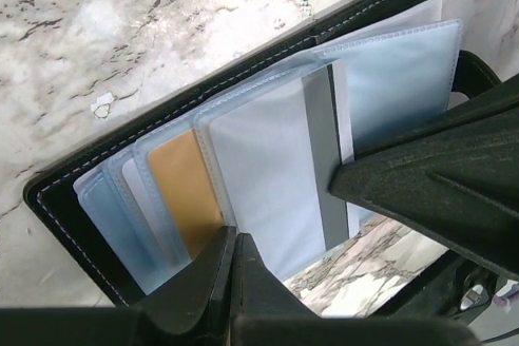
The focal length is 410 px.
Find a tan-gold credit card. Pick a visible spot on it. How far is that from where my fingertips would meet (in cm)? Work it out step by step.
Where the fingertips would meet: at (231, 243), depth ≈ 14.9 cm
Tan-gold credit card: at (177, 164), depth ≈ 12.7 cm
Forward = object depth - fingertip depth = 12.7 - 14.9 = -2.2 cm
Right of the fingertips ≈ -1.6 cm
Down from the fingertips ≈ -2.7 cm
Distance = sqrt(forward^2 + right^2 + down^2) = sqrt((-2.2)^2 + (-1.6)^2 + (-2.7)^2) = 3.8 cm
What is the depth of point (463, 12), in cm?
17.7
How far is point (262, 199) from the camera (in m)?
0.153
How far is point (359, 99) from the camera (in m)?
0.155
